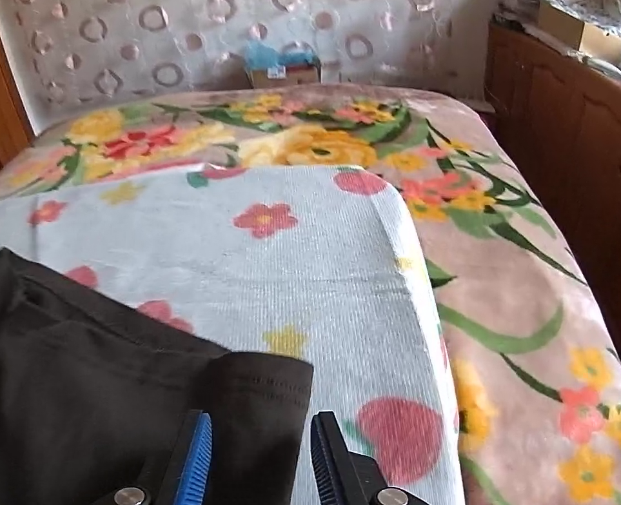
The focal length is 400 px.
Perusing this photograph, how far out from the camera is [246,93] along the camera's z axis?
1.195 m

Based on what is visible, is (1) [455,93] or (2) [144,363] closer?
(2) [144,363]

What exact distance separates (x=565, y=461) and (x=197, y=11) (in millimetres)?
2000

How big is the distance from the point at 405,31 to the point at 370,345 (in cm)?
188.0

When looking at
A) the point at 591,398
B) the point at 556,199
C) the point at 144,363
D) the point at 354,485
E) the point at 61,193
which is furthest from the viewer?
the point at 556,199

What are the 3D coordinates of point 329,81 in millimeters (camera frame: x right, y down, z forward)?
(105, -805, 1763)

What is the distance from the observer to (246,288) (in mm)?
168

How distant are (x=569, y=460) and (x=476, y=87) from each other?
6.124 ft

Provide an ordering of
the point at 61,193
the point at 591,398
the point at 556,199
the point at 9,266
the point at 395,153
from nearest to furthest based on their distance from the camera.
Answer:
1. the point at 9,266
2. the point at 61,193
3. the point at 591,398
4. the point at 395,153
5. the point at 556,199

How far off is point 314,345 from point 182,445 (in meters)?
0.070

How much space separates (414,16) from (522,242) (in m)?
1.442

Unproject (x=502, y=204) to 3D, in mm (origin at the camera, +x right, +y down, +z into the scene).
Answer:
(370, -104, 712)

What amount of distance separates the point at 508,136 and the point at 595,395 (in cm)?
151.8

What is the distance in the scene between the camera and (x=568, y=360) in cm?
44.6

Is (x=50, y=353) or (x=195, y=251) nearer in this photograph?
(x=50, y=353)

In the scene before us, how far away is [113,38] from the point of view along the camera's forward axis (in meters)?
1.604

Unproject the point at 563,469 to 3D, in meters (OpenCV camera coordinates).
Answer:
(0.295, 0.220, 0.335)

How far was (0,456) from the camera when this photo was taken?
98 mm

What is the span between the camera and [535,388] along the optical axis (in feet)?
1.365

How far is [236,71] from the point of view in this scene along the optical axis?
1.777 meters

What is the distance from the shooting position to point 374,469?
0.269ft

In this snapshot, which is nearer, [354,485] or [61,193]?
[354,485]

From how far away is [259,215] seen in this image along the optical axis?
0.207m
